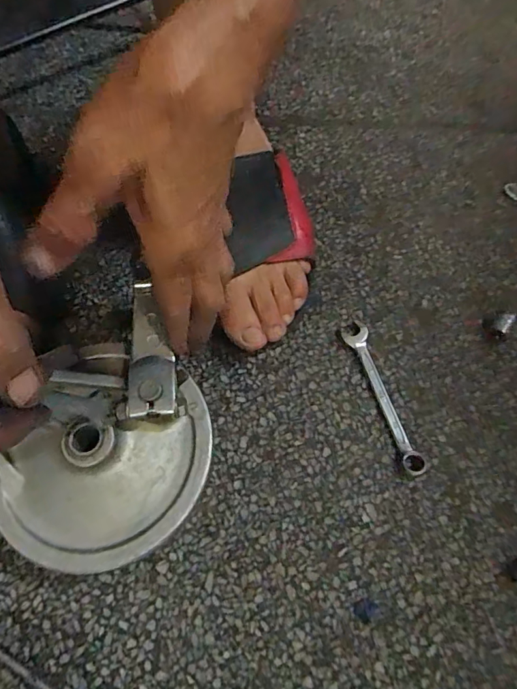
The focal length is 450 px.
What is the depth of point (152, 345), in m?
0.252
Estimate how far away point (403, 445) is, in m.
0.319
